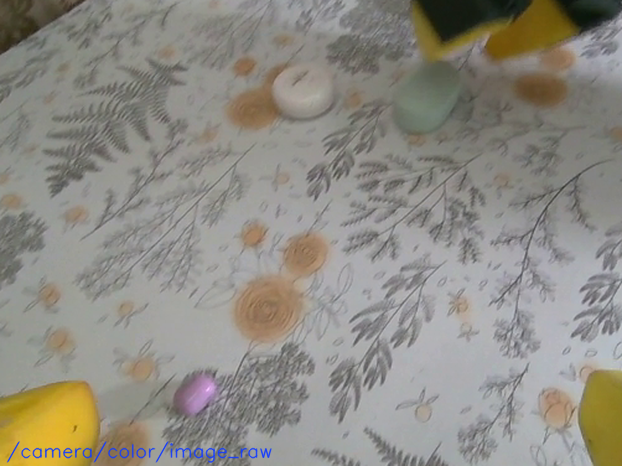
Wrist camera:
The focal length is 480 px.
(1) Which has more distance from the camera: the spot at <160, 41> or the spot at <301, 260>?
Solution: The spot at <160, 41>.
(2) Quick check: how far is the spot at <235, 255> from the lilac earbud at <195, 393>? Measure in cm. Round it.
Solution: ~9cm.
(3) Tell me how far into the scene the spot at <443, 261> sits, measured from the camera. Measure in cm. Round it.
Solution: ~29cm.
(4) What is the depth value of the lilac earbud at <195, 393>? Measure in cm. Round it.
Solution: ~25cm.
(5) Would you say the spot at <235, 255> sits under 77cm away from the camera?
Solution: Yes.
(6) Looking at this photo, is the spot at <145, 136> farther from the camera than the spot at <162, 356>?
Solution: Yes.
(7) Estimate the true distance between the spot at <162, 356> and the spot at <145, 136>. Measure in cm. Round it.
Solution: ~18cm.
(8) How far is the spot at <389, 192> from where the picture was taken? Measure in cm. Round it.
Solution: ~32cm.
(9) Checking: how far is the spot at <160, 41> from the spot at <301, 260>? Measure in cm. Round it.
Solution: ~28cm.
